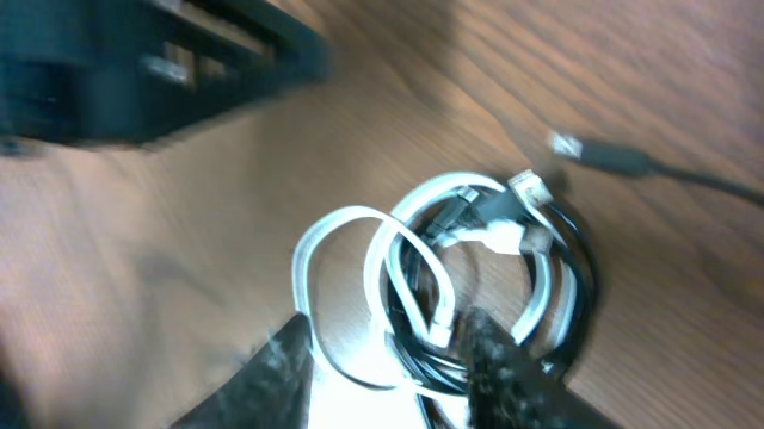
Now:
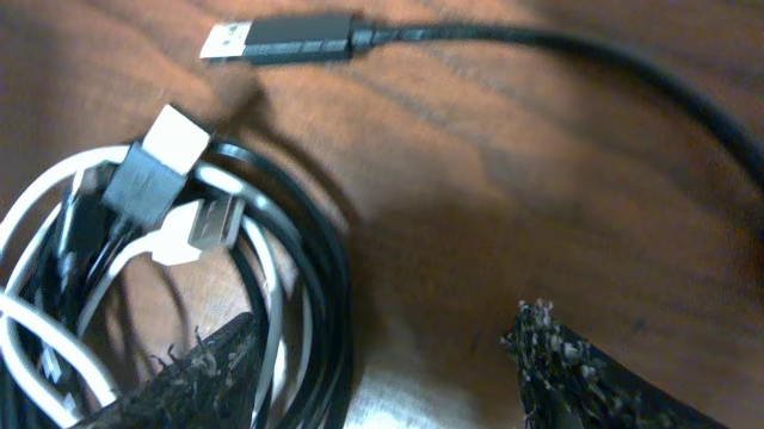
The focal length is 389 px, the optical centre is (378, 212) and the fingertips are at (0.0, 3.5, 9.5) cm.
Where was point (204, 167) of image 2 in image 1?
[533, 209]
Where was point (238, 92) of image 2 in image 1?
[551, 173]
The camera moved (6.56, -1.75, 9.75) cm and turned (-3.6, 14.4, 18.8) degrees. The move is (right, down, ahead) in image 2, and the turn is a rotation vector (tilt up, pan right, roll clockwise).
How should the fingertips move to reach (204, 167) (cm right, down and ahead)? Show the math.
Same point in image 1: (533, 209)
Lens distortion: small
With the camera's turn undone = (533, 209) rotated by (3.6, -14.4, -18.8) degrees = (418, 154)
Parallax in x = 418 - 204 = 214 px
Pixels from centre = 418 - 378 = 40 px
Depth = (focal length * move right - pixels from centre * move ahead) / parallax = (389 * 6.56 - 40 * 9.75) / 214 = (2551.84 - 390) / 214 = 2161.84 / 214 = 10.1 cm
Right of the camera = (x - centre x) * depth / focal length = (204 - 378) * 10.1 / 389 = -4.5 cm
Down from the camera = (y - centre y) * depth / focal length = (167 - 212) * 10.1 / 389 = -1.2 cm
From the fingertips = (right, down, depth) - fingertips = (-4.5, -1.2, 10.1) - (0.0, 3.5, 9.5) = (-4.5, -4.7, 0.6) cm
Between the fingers? no
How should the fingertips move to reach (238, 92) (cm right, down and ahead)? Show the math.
Same point in image 1: (551, 173)
Lens distortion: small
With the camera's turn undone = (551, 173) rotated by (3.6, -14.4, -18.8) degrees = (423, 117)
Parallax in x = 423 - 238 = 185 px
Pixels from centre = 423 - 378 = 45 px
Depth = (focal length * move right - pixels from centre * move ahead) / parallax = (389 * 6.56 - 45 * 9.75) / 185 = (2551.84 - 438.75) / 185 = 2113.09 / 185 = 11.4 cm
Right of the camera = (x - centre x) * depth / focal length = (238 - 378) * 11.4 / 389 = -4.1 cm
Down from the camera = (y - centre y) * depth / focal length = (92 - 212) * 11.4 / 389 = -3.5 cm
From the fingertips = (right, down, depth) - fingertips = (-4.1, -3.5, 11.4) - (0.0, 3.5, 9.5) = (-4.1, -7.0, 1.9) cm
Between the fingers? no
